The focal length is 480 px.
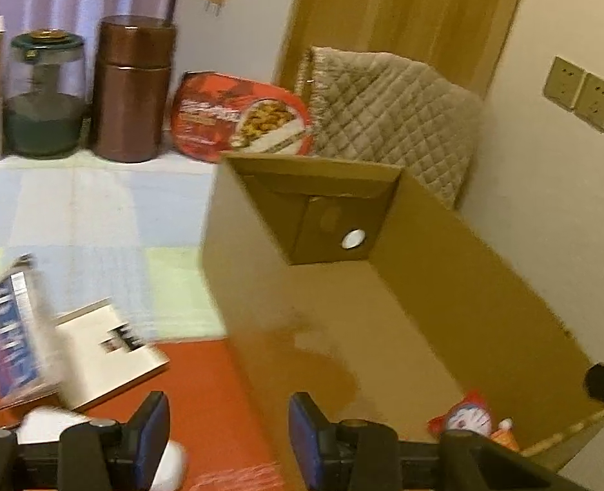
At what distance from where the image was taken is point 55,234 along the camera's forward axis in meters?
0.47

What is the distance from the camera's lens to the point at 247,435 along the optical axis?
34.1 cm

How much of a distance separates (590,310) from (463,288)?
538mm

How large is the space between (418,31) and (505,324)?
2.111 feet

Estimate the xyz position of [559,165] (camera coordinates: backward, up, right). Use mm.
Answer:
(-861, 166, 520)

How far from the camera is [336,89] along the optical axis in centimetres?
77.1

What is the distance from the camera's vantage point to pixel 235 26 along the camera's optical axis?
0.93 metres

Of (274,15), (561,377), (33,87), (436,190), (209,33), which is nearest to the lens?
(561,377)

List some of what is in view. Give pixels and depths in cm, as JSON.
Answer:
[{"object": "small boxes", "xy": [109, 356], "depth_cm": 35.7}]

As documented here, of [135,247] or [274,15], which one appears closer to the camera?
[135,247]

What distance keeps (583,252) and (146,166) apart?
0.79 meters

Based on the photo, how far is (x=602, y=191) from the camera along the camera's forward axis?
0.78m

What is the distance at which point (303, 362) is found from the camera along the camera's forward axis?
0.929 ft

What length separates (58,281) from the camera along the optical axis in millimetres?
412

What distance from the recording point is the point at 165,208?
1.847 feet

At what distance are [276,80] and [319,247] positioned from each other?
38.6 cm

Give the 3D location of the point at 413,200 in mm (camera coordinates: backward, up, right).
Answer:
(-512, 50, 121)

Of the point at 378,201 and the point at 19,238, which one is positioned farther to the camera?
the point at 378,201
